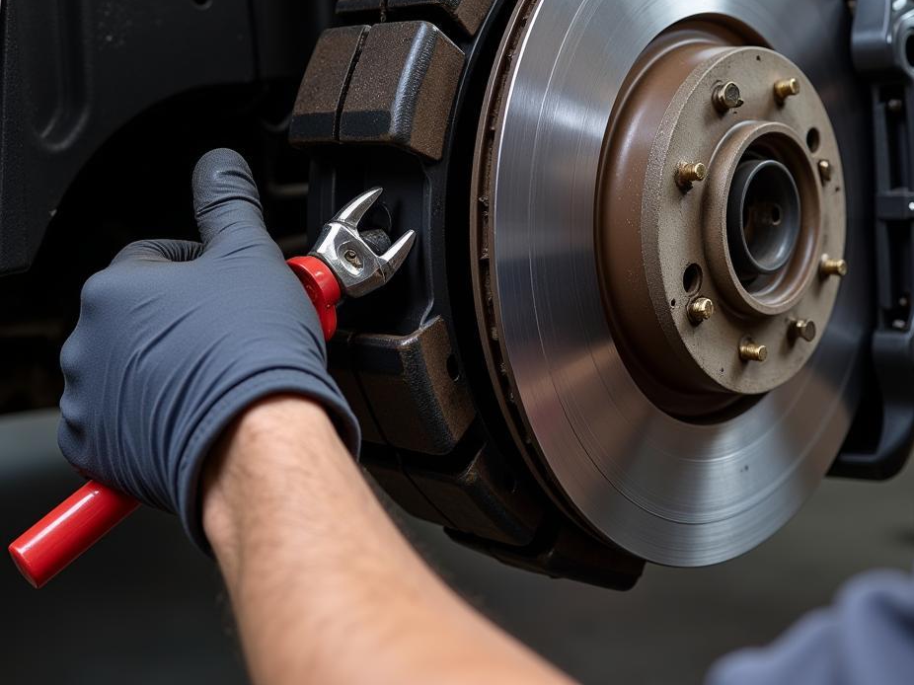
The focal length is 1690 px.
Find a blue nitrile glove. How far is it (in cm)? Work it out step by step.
Pixel: (190, 348)
Edge pixels: (119, 488), (259, 196)
Span in the image = √((259 − 119)² + (488 − 196)²) = 324 px
Actual span ≈ 13.0 cm
Depth = focal length × actual span / span in the image = 1690 × 13.0 / 324 = 67.8 cm
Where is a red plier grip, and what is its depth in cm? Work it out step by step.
Pixel: (116, 505)
Edge pixels: (23, 574), (335, 277)
Span in the image = √((335 − 23)² + (574 − 277)²) = 431 px
Actual span ≈ 17.2 cm
Depth = focal length × actual span / span in the image = 1690 × 17.2 / 431 = 67.4 cm
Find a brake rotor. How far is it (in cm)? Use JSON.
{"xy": [634, 292], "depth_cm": 78.4}
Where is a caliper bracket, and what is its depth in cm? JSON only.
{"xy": [896, 191], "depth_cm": 92.9}
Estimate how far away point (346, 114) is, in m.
0.748
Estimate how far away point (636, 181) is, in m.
0.784
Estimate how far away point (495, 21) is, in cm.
78.1
